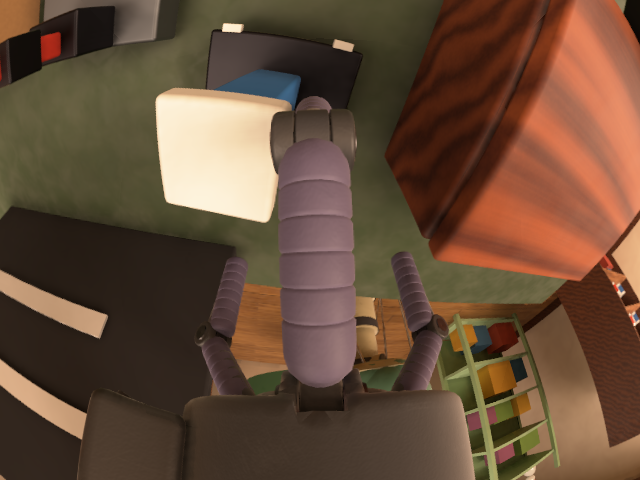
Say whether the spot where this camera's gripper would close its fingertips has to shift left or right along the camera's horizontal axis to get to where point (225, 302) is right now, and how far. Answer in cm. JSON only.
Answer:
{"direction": "left", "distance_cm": 4.8}

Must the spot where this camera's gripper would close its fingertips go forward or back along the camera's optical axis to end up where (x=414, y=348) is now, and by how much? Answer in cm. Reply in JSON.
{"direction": "back", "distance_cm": 2.8}

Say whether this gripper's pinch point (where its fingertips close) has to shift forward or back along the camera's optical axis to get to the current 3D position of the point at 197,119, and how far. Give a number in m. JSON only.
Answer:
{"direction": "back", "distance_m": 0.056}

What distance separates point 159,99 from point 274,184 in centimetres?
5.7

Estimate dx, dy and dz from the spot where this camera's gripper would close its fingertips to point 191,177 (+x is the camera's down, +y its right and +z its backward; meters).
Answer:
(-0.017, -0.052, 0.039)

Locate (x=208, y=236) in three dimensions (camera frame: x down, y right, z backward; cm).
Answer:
(-0.5, -15.8, -34.1)

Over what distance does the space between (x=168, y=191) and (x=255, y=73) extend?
105mm

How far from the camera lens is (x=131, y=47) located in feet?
0.506

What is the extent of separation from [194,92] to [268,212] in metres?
0.058

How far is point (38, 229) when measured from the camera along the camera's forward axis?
253 mm

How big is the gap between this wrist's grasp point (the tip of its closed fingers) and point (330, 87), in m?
0.120

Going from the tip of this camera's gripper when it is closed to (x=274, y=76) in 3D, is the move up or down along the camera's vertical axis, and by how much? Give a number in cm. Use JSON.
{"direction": "up", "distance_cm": 10.1}

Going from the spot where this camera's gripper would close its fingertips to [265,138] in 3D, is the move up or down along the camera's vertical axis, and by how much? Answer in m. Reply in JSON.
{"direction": "up", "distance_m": 0.026}

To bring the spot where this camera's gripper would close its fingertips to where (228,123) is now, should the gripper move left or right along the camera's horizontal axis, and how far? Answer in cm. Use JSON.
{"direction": "left", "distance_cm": 3.1}

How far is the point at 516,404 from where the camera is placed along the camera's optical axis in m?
1.775

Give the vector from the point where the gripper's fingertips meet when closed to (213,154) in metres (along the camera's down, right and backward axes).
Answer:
(-0.023, -0.039, 0.046)

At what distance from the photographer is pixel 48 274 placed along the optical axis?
0.218 m

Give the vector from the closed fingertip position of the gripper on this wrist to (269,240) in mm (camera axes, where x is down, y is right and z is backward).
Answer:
(10, -69, -218)

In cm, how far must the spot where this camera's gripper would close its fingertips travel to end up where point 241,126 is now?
6.6

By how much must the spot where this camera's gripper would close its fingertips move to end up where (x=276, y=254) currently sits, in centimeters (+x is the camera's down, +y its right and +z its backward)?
(3.0, -6.3, -23.9)
